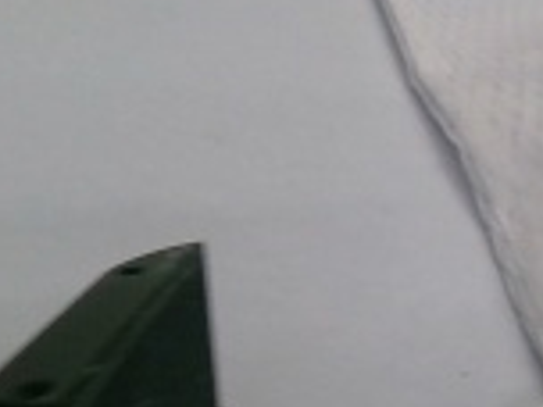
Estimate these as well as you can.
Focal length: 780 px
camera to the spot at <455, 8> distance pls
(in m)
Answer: ~0.264 meters.
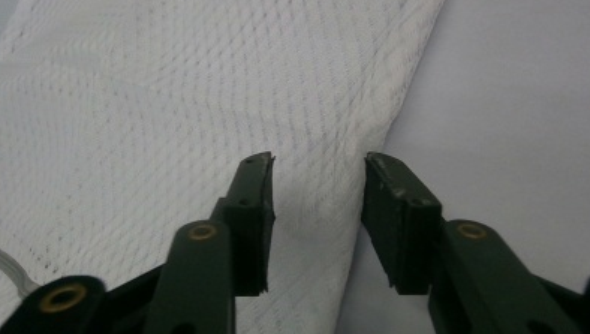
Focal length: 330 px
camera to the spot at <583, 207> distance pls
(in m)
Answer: ~0.084 meters.
